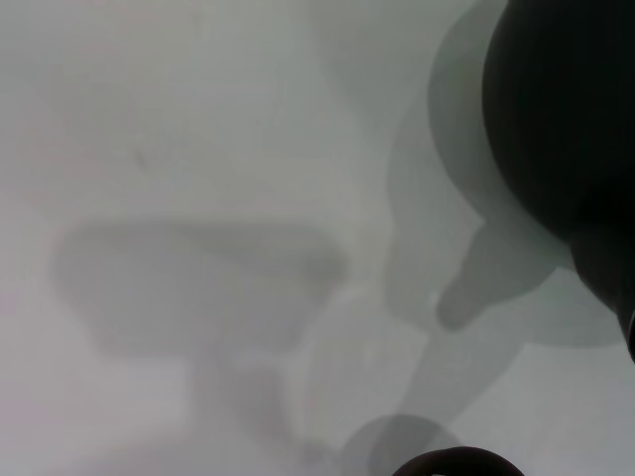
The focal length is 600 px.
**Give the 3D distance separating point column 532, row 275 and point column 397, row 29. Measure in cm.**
12.0

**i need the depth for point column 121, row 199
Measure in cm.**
23.9

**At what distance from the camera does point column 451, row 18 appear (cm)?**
26.6

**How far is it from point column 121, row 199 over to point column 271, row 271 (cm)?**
6.6

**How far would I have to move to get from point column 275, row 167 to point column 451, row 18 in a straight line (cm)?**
10.4

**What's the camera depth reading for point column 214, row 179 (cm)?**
24.2

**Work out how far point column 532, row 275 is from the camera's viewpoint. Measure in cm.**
23.4

